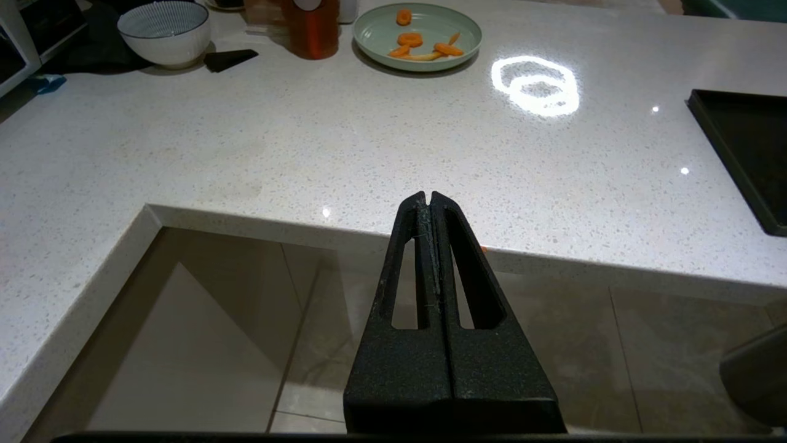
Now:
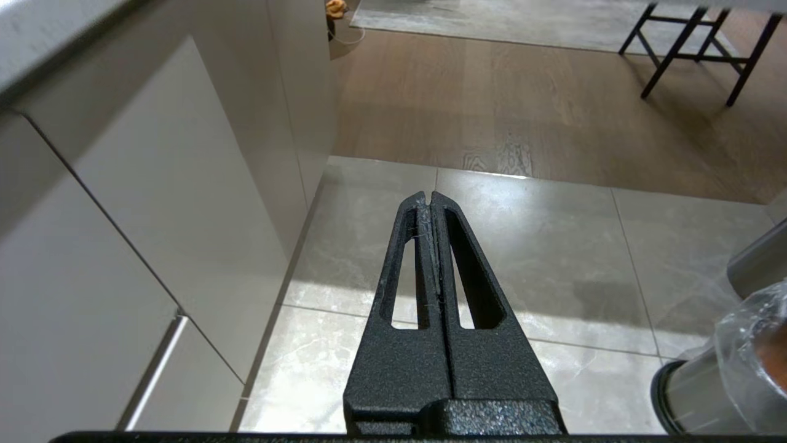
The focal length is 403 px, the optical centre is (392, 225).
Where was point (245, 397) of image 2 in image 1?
out of view
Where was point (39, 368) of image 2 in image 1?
out of view
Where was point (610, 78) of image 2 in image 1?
hidden
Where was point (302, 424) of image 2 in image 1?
out of view
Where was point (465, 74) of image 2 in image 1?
hidden
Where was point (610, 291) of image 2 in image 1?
[602, 393]
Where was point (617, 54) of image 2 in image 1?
hidden
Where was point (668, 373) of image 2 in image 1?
out of view
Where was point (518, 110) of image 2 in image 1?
hidden
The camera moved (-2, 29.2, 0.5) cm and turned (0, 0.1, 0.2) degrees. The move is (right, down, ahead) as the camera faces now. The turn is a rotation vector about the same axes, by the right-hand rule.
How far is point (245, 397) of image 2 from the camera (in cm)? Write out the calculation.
In image 1: out of view, so can't triangulate
Depth by eye ≈ 92.3 cm
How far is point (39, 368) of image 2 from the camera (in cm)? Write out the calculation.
In image 1: out of view, so can't triangulate
Depth by eye ≈ 35.9 cm
